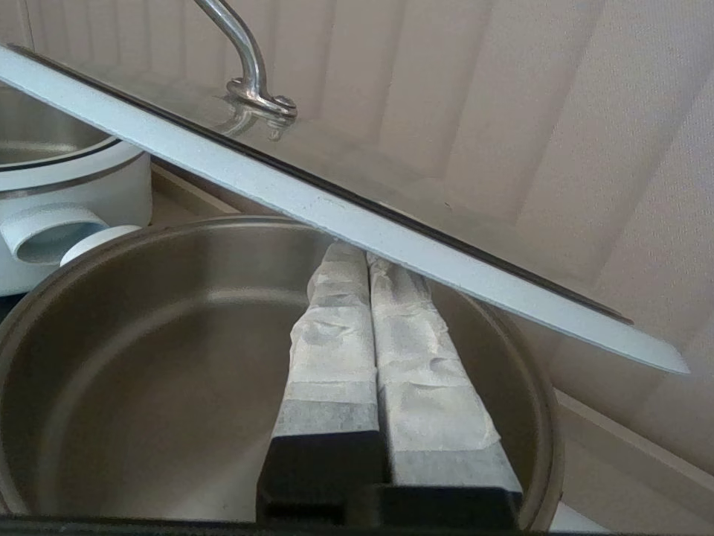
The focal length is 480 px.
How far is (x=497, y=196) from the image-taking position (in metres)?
0.418

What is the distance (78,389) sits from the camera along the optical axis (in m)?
0.307

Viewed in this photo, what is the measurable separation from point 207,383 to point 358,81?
1.010 feet

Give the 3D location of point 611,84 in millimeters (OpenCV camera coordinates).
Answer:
(176, -127, 341)

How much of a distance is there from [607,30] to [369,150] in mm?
220

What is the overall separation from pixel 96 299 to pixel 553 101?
365 millimetres

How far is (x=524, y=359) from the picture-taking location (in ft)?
1.005

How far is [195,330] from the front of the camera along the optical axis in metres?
0.395

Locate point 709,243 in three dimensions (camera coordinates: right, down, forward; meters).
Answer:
(0.239, -0.016, 0.339)

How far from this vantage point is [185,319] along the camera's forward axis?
397 millimetres

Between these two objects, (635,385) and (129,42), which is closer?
(635,385)

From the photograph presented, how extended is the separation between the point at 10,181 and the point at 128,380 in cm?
19.4

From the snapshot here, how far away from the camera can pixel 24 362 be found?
0.844 ft

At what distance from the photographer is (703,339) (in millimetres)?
362

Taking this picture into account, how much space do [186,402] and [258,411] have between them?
5.5 centimetres

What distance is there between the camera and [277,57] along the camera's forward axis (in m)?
0.502

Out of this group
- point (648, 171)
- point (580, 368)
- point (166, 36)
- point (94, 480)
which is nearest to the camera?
point (94, 480)

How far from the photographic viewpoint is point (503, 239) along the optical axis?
0.429 meters

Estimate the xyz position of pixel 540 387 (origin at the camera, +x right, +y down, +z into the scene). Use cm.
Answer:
(10.8, 7.1, 28.9)

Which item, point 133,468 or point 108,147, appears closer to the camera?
point 133,468

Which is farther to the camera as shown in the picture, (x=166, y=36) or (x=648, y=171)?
(x=166, y=36)

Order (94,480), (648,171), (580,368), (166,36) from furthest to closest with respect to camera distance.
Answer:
(166,36)
(580,368)
(648,171)
(94,480)
